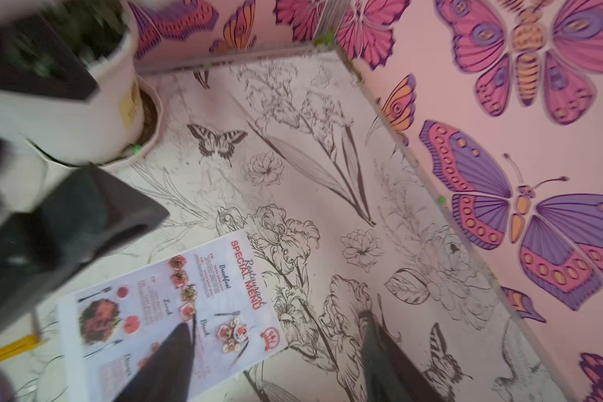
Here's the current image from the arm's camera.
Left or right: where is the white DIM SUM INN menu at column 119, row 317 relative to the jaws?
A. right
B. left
B.

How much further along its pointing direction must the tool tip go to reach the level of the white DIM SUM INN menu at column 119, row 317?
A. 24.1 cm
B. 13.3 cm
B.

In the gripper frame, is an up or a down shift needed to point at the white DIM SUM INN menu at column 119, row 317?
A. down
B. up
A.

